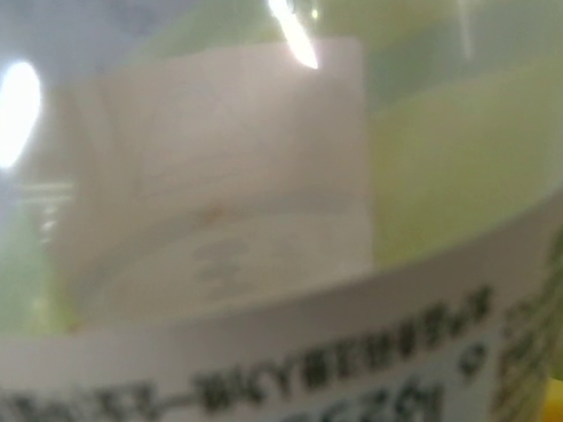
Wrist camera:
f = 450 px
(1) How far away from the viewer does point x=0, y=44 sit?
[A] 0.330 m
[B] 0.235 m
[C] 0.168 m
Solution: [A]
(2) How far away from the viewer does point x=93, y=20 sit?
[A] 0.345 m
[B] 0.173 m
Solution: [A]
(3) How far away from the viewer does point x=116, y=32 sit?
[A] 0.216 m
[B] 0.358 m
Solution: [B]
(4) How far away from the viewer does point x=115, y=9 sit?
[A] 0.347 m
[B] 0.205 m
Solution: [A]
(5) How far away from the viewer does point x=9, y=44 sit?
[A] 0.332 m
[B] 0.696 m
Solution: [A]
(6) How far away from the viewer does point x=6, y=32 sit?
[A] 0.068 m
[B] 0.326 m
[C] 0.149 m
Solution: [B]
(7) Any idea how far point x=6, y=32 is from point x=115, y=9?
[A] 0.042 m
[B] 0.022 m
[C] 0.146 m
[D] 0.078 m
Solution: [D]
